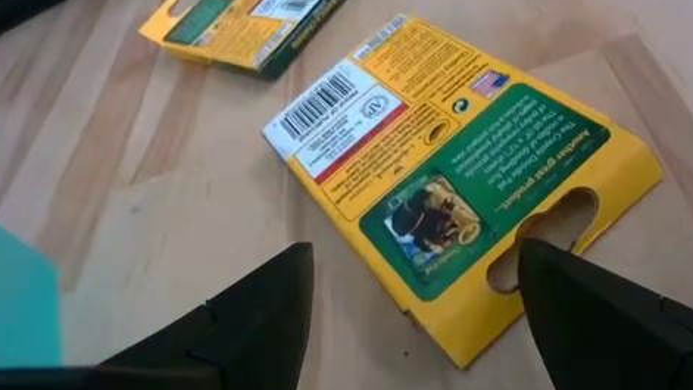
[INFO] distance from the spot at <38, 112> to the spot at <453, 205> (inches): 12.1
[INFO] nearer to lens (the spot at <453, 205> / the spot at <537, 309>): spot at <537, 309>
[INFO] the spot at <36, 180> distance from lens (inches): 10.6
[INFO] the spot at <127, 228> → the spot at <537, 309> length (inches): 6.7
[INFO] the spot at <127, 228> camera distance (inches): 8.0
